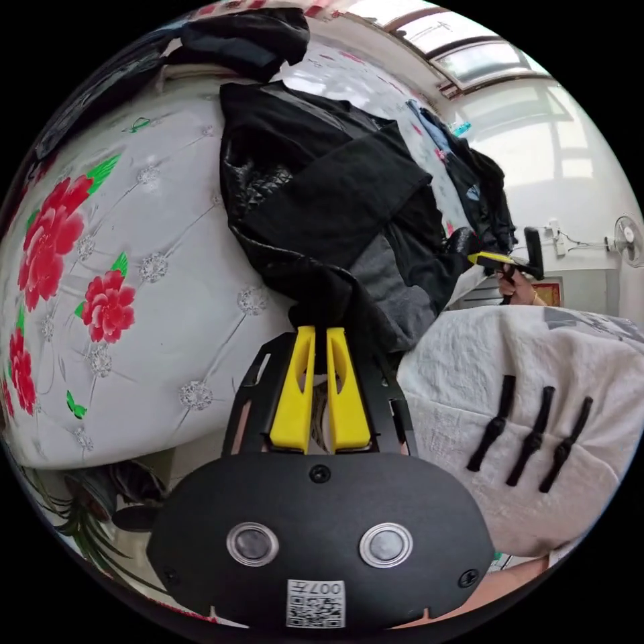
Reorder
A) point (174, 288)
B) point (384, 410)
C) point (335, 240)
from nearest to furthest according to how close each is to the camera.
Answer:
point (384, 410), point (174, 288), point (335, 240)

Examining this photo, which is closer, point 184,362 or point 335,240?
point 184,362

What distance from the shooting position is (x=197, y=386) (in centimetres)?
15.6

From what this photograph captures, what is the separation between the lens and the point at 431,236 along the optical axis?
0.344 meters

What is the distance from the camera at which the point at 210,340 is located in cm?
16.6

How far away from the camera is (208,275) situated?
168 mm

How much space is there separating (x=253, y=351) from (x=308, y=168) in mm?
243

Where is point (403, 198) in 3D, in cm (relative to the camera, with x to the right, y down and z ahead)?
(14.9, -24.1, 28.7)

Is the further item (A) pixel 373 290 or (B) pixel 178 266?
(A) pixel 373 290

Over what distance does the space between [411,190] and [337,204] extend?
0.685ft

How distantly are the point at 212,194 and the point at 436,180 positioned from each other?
2.197ft

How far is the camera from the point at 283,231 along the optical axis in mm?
191

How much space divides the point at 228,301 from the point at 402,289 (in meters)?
0.249

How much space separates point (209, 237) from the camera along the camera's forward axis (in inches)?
6.59

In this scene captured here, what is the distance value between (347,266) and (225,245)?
14.9cm

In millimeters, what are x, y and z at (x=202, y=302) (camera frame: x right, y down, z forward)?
(-121, -25, 164)

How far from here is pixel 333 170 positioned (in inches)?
8.43

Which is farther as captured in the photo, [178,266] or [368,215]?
[368,215]

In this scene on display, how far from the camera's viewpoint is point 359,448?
0.060 meters

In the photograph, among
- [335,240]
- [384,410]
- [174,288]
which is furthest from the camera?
[335,240]

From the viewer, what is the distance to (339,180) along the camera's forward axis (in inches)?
8.62

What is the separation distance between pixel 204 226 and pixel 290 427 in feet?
0.701

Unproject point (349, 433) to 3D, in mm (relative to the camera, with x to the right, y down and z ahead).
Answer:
(9, 39, 62)
